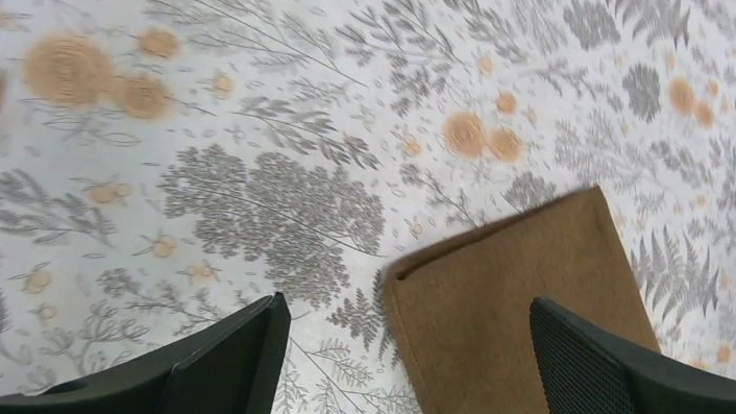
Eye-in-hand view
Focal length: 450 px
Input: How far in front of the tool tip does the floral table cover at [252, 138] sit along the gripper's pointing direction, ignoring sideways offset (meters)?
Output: ~0.178m
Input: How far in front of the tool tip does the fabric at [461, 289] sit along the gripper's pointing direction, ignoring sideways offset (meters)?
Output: ~0.118m
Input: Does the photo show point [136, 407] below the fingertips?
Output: yes
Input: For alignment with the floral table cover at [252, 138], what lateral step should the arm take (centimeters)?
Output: left 11.1cm
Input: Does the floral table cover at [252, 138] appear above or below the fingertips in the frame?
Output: above
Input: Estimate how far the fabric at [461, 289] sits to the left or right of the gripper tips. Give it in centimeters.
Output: right 4.0cm
